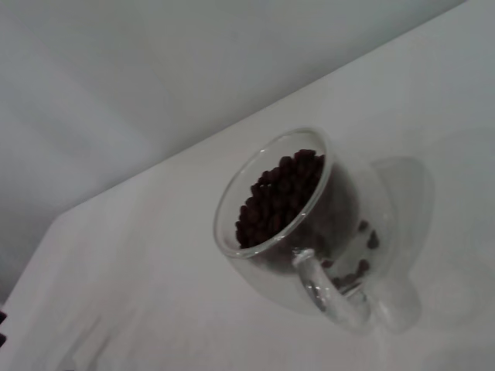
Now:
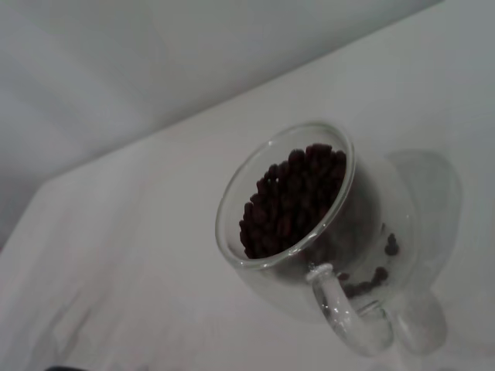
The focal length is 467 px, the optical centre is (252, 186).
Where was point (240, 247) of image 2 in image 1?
[235, 243]
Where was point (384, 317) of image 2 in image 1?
[364, 300]
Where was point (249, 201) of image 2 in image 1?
[244, 204]
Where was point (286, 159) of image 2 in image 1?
[277, 166]
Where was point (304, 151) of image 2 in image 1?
[292, 157]
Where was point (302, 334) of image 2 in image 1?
[296, 326]
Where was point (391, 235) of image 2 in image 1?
[373, 231]
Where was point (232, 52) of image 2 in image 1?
[232, 82]
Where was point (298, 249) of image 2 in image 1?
[282, 235]
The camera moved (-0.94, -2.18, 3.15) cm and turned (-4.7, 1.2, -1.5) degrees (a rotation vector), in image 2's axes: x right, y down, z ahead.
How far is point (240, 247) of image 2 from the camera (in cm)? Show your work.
Same point in image 1: (235, 243)
Lens distortion: small
With the camera's turn undone = (235, 243) rotated by (4.7, -1.2, 1.5) degrees = (224, 204)
Shift in y = 204 - 247 = -43 px
Pixels from centre = 204 - 186 = 18 px
Depth = (focal length × move down - pixels from centre × move ahead) / shift = (467 × (-2.18) - 18 × 3.15) / (-43) = (-1018.06 - 56.7) / (-43) = -1074.76 / (-43) = 25.0 cm
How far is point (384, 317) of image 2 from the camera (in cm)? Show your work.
Same point in image 1: (364, 300)
Lens distortion: small
With the camera's turn undone = (364, 300) rotated by (4.7, -1.2, 1.5) degrees = (349, 262)
Shift in y = 262 - 317 = -55 px
Pixels from centre = 262 - 186 = 76 px
Depth = (focal length × move down - pixels from centre × move ahead) / shift = (467 × (-2.18) - 76 × 3.15) / (-55) = (-1018.06 - 239.4) / (-55) = -1257.46 / (-55) = 22.9 cm
